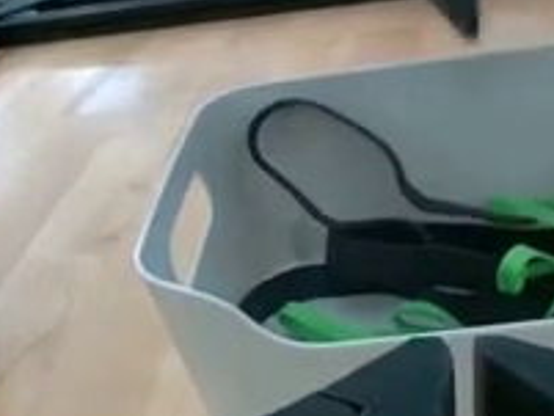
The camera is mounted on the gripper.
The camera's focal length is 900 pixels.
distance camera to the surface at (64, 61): 662 millimetres
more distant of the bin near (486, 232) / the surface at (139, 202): the surface at (139, 202)
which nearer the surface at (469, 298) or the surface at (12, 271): the surface at (469, 298)
